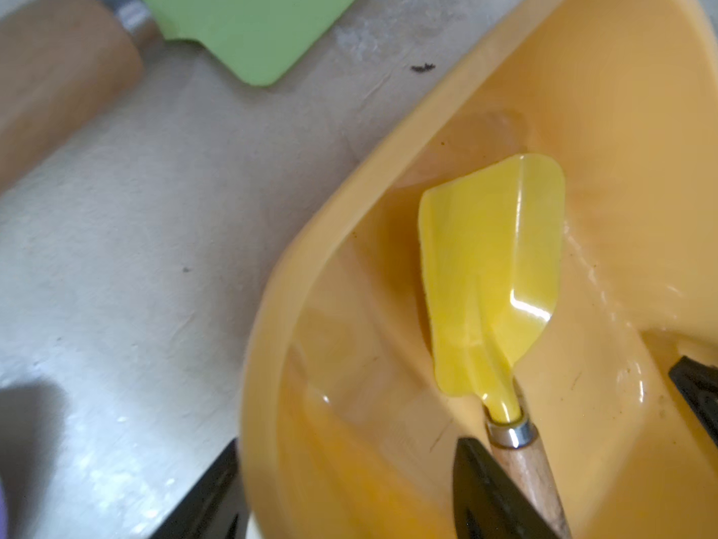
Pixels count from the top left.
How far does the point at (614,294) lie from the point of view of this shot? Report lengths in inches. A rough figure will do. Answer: 7 inches.
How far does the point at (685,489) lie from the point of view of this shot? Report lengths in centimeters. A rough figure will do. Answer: 16 centimeters.
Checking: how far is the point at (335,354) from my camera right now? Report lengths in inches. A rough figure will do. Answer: 5 inches.
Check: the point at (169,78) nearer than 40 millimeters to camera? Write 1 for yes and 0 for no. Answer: 0
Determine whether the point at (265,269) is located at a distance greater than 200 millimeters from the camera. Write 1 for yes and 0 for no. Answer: 0
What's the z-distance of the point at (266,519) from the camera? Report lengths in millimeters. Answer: 66 millimeters.
